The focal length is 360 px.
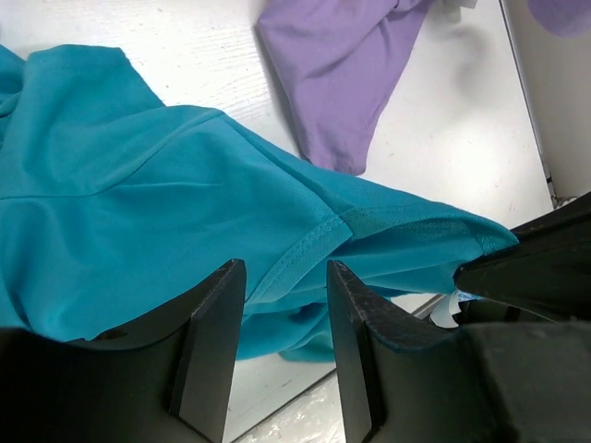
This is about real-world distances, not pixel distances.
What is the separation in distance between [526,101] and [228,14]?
470mm

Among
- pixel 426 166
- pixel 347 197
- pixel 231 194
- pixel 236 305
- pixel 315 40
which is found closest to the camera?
pixel 236 305

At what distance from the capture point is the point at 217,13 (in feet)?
1.056

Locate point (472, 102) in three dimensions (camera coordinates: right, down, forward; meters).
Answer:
(0.231, -0.164, 0.475)

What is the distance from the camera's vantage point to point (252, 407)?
0.331m

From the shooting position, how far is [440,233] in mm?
147

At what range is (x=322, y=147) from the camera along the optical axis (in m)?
0.360

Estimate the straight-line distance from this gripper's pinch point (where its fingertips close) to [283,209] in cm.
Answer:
4.6

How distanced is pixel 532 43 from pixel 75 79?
1.993 feet

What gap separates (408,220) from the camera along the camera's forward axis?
0.148 metres

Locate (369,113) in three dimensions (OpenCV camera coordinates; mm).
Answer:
(77, -121, 387)

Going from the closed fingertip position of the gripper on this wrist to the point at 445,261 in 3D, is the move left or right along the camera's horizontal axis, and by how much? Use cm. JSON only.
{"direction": "right", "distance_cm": 6.6}

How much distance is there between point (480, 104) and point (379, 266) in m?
0.425

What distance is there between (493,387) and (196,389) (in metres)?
0.068

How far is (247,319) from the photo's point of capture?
295 millimetres

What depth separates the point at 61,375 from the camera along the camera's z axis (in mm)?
41

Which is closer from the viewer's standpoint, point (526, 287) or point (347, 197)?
point (526, 287)

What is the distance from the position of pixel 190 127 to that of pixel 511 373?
23.2 centimetres

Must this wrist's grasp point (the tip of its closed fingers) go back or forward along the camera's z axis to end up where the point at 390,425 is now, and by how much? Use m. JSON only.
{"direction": "back", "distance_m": 0.088}

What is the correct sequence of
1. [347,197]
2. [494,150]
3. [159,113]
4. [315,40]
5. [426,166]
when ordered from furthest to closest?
[494,150]
[426,166]
[315,40]
[159,113]
[347,197]

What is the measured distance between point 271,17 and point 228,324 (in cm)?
30.7

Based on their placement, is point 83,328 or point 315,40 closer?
point 83,328

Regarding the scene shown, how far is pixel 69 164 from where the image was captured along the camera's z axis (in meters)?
0.229

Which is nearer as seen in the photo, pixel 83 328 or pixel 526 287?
pixel 526 287

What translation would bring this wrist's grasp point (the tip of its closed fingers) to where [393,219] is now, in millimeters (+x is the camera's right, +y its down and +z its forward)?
(46, -19, 1)

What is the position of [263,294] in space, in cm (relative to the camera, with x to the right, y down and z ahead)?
(-1.7, 3.4, 18.2)

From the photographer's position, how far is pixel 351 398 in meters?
0.087
